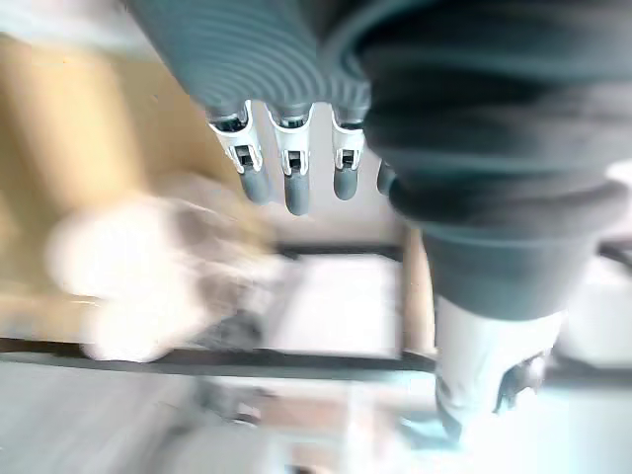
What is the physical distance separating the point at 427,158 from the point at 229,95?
0.060m

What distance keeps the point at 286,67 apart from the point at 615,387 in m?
0.413

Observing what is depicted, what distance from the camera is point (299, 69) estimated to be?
6.5 centimetres

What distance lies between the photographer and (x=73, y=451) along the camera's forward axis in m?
0.736

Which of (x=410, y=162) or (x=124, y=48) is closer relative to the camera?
(x=410, y=162)

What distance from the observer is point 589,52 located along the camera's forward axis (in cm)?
3.6

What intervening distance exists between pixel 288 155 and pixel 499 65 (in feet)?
0.437

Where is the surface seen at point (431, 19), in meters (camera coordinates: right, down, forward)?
(0.015, -0.031, 0.041)

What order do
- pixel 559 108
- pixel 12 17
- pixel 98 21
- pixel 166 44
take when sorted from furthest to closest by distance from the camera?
1. pixel 98 21
2. pixel 12 17
3. pixel 166 44
4. pixel 559 108

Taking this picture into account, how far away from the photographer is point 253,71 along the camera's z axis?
69mm

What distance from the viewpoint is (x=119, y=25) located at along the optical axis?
0.293 m

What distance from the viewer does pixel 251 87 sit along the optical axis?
76 mm

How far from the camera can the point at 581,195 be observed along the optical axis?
4.4 cm

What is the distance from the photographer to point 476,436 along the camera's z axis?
4.67 inches

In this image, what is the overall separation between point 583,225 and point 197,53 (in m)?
0.080

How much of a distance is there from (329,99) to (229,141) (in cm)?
7.4

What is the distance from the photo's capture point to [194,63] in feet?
0.228

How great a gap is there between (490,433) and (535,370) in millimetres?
66

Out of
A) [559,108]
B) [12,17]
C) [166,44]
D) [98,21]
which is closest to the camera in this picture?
[559,108]

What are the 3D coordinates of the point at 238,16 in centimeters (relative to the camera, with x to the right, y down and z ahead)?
(-1.6, -4.4, 5.7)

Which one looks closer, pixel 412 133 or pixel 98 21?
pixel 412 133

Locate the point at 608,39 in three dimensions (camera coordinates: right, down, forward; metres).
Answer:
(0.035, -0.025, 0.036)
